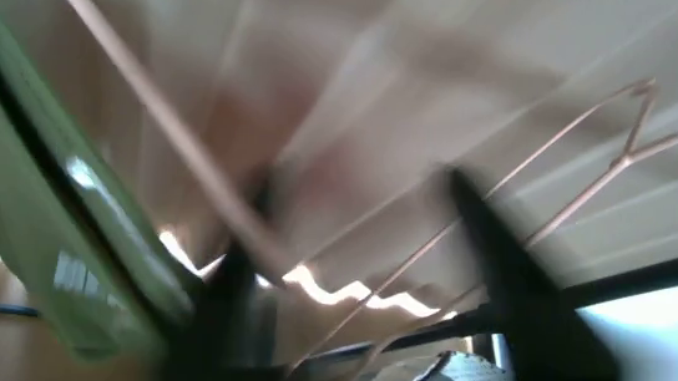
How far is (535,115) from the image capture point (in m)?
0.483

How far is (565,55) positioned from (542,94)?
5.7cm

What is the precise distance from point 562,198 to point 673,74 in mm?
290

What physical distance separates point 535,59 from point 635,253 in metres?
0.703

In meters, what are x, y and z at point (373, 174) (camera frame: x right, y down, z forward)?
(0.052, -0.024, 0.617)

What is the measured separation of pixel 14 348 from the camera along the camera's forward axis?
0.838 m

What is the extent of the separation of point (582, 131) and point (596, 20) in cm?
18.1

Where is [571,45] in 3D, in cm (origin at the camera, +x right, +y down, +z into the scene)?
(22.4, -14.0, 38.9)

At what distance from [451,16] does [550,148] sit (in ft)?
0.908

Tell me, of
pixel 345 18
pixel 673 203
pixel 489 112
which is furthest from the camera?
pixel 673 203

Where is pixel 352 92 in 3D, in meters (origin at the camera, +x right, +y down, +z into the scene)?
(0.015, -0.109, 0.455)

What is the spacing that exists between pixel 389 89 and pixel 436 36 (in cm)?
8.2

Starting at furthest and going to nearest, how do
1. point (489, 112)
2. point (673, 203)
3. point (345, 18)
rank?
point (673, 203)
point (489, 112)
point (345, 18)

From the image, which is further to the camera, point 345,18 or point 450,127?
point 450,127

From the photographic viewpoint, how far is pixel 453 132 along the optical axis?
1.703 ft

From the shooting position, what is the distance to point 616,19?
1.188ft

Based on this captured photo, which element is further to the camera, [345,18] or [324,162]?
[324,162]

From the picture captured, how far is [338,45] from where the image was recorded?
394mm

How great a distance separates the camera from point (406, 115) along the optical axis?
49.0cm

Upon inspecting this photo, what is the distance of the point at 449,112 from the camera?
1.590ft

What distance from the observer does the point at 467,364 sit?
0.832 m

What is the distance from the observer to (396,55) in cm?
40.6
